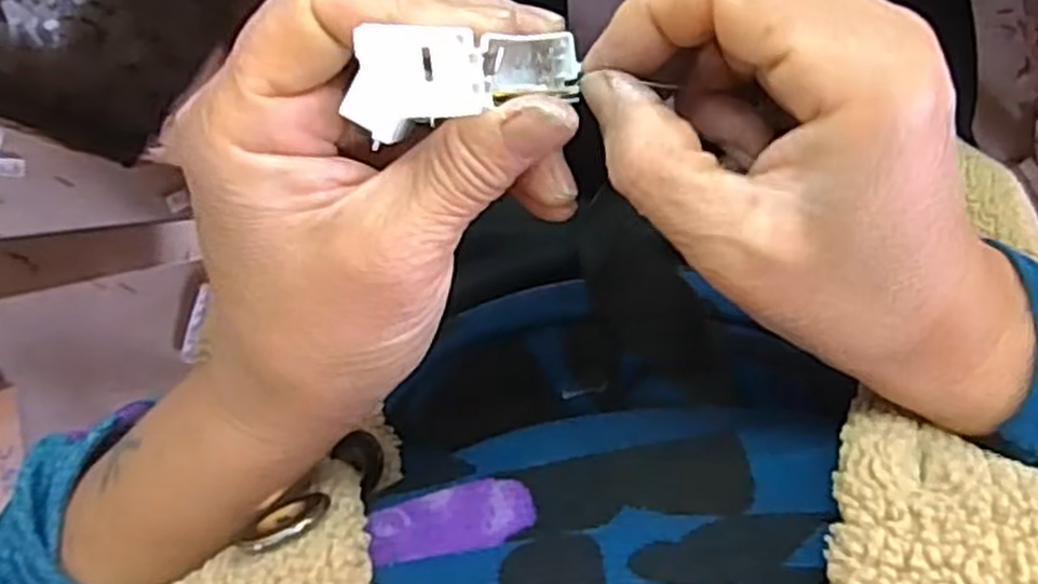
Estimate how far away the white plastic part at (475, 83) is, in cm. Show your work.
Edge pixels: (347, 87), (578, 96)
Physical size ≈ 5.4 cm
Apparent size = √((578 − 347)² + (96 − 87)²) = 231 px
Focal length ≈ 850 px
Depth = focal length × physical size / apparent size = 850 × 5.4 / 231 = 19.9 cm
